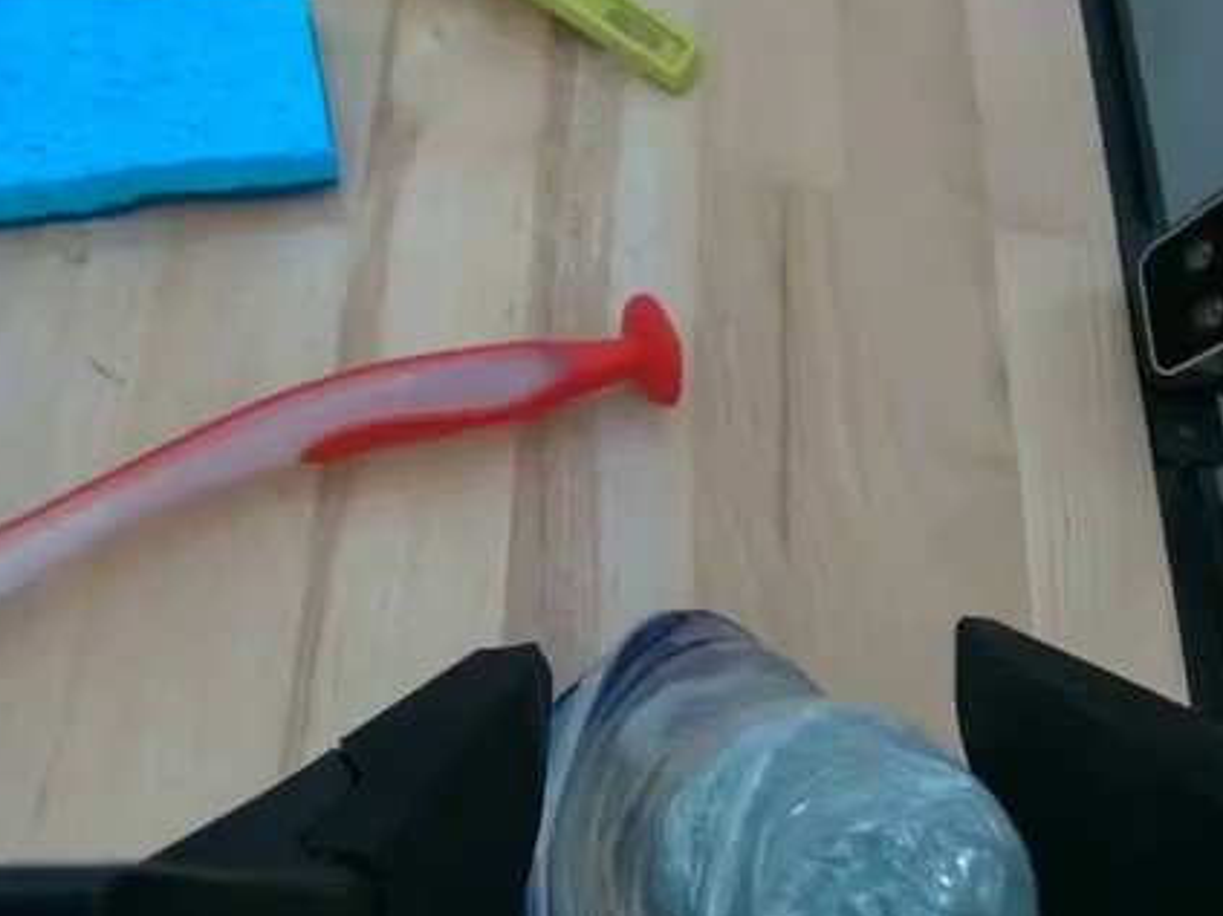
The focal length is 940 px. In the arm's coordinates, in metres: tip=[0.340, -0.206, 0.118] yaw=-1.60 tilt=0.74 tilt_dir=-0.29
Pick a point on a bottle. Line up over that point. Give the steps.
Bottle: pixel (851, 914)
Where the gripper would land: (588, 747)
Offset right in the image ≈ 0.002 m
Offset up in the image ≈ -0.026 m
Image right, in the arm's axes = (cos(yaw), sin(yaw)) = (cos(-1.60), sin(-1.60)) = (-0.029, -1.000)
Image up, in the arm's axes = (-sin(yaw), cos(yaw)) = (1.000, -0.029)
Move = offset right × image right + offset up × image up = 0.002 × (-0.029, -1.000) + (-0.026) × (1.000, -0.029) = (-0.026, -0.001) m
Target = tip + move = (0.340, -0.206) + (-0.026, -0.001) = (0.314, -0.207) m
Distance to move = √((-0.026)² + (-0.001)²) = 0.026 m
Already lined up (within 0.02 m)? 0.026 ≥ 0.02, so no
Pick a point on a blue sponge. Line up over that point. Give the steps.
Blue sponge: pixel (79, 102)
Where the gripper would land: (588, 747)
Offset right in the image ≈ -0.134 m
Offset up in the image ≈ 0.152 m
Image right, in the arm's axes = (cos(yaw), sin(yaw)) = (cos(-1.60), sin(-1.60)) = (-0.029, -1.000)
Image up, in the arm's axes = (-sin(yaw), cos(yaw)) = (1.000, -0.029)
Move = offset right × image right + offset up × image up = -0.134 × (-0.029, -1.000) + 0.152 × (1.000, -0.029) = (0.156, 0.130) m
Target = tip + move = (0.340, -0.206) + (0.156, 0.130) = (0.496, -0.076) m
Distance to move = √(0.156² + 0.130²) = 0.203 m
Already lined up (within 0.02 m)? 0.203 ≥ 0.02, so no
